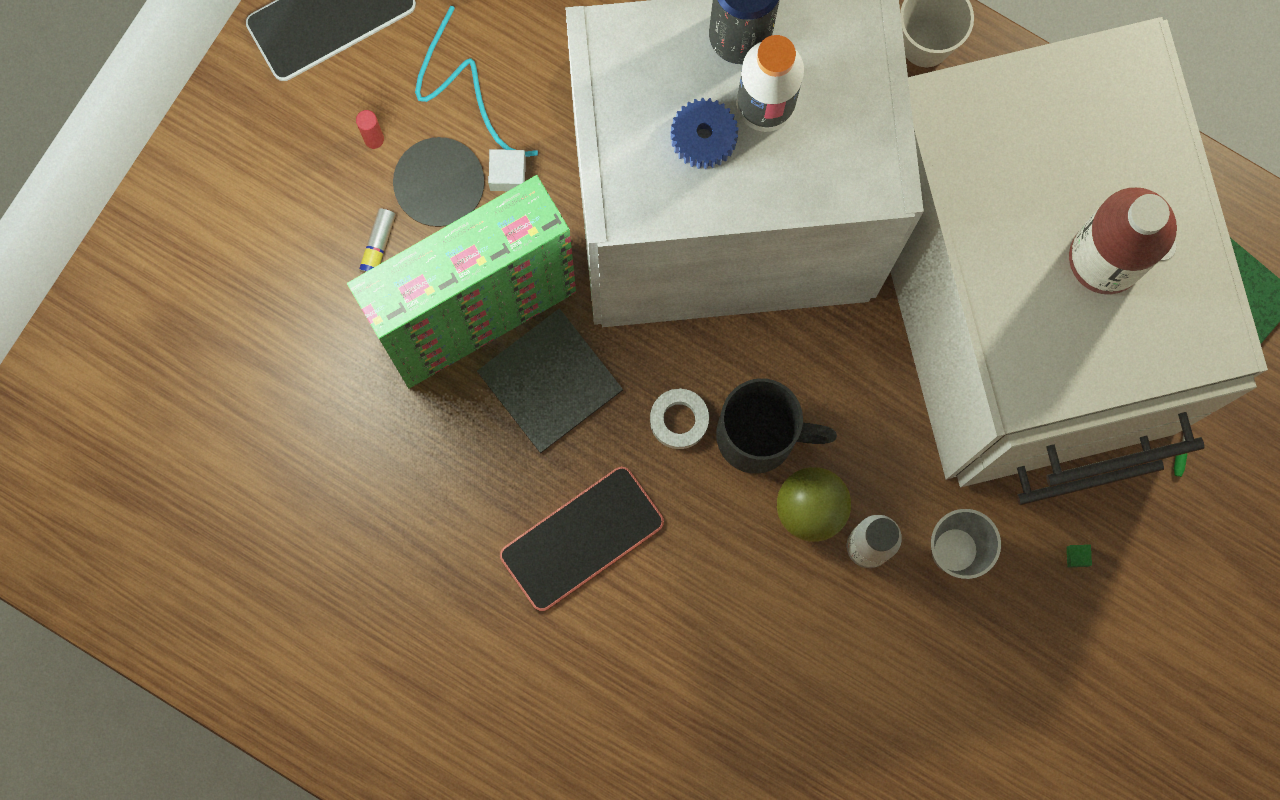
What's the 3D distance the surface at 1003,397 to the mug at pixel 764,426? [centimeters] 37
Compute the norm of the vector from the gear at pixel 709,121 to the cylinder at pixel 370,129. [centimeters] 47
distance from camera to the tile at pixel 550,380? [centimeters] 237
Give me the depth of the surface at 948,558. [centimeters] 236
